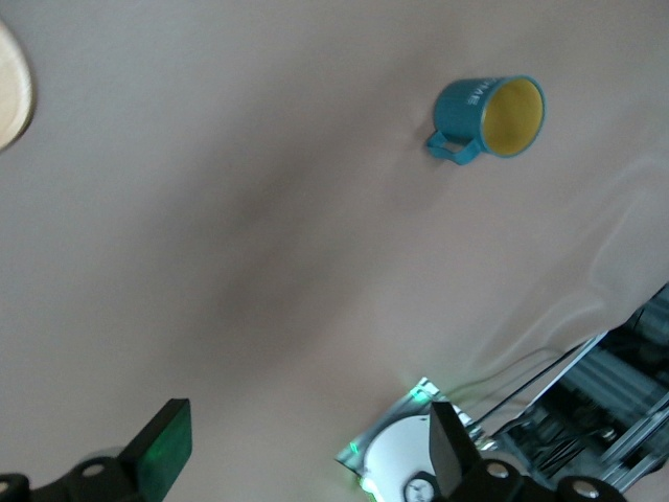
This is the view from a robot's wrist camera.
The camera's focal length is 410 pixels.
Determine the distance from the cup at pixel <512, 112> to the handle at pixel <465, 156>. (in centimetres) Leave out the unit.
8.1

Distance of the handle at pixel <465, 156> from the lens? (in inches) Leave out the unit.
16.9

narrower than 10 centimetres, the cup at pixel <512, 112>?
Yes.

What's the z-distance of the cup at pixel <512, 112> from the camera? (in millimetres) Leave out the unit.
447

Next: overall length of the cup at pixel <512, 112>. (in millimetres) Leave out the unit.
116

